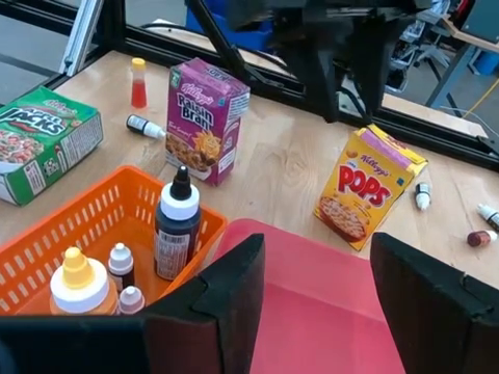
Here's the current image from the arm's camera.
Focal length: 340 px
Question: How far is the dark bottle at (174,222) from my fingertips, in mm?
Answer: 166

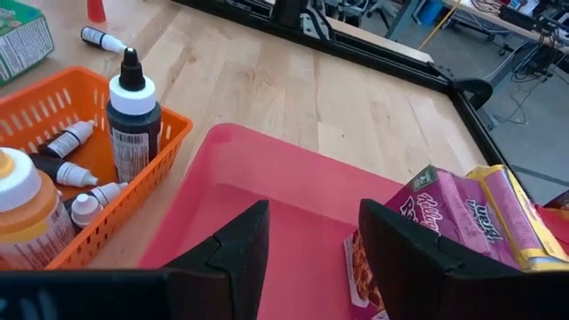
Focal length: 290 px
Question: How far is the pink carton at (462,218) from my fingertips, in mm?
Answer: 110

